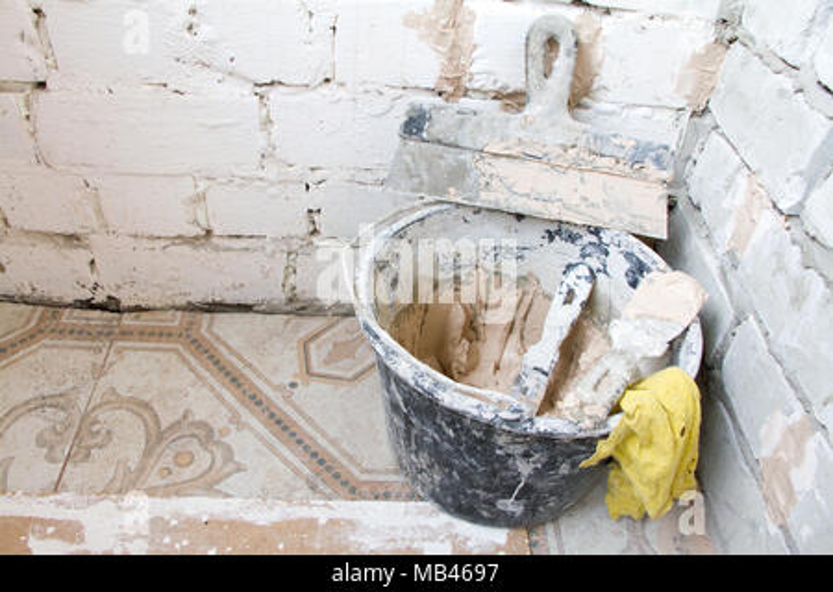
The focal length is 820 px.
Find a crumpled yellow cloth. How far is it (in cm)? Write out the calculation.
Location: (652, 446)
Opposite edges: (632, 517), (676, 369)
Apparent size = sqrt((676 - 632)^2 + (517 - 369)^2) = 154 px
Real size: about 13.5 cm
Depth = focal length * real size / apparent size = 820 * 13.5 / 154 = 71.9 cm
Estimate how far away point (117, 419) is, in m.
0.952
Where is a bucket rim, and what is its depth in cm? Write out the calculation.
Location: (441, 382)
Opposite edges: (348, 282), (693, 374)
Apparent size = sqrt((693 - 348)^2 + (374 - 282)^2) = 357 px
Real size: about 30.4 cm
Depth = focal length * real size / apparent size = 820 * 30.4 / 357 = 69.8 cm
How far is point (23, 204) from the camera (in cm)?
99.2
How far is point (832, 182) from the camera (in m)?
0.682
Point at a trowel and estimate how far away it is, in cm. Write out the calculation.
Location: (535, 152)
Opposite edges: (402, 130), (669, 178)
Apparent size = sqrt((669 - 402)^2 + (178 - 130)^2) = 271 px
Real size: about 28.0 cm
Depth = focal length * real size / apparent size = 820 * 28.0 / 271 = 84.7 cm
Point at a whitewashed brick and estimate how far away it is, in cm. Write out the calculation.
Location: (149, 132)
Opposite edges: (36, 126), (261, 139)
Apparent size = sqrt((261 - 36)^2 + (139 - 126)^2) = 225 px
Real size: about 25.6 cm
Depth = focal length * real size / apparent size = 820 * 25.6 / 225 = 93.3 cm
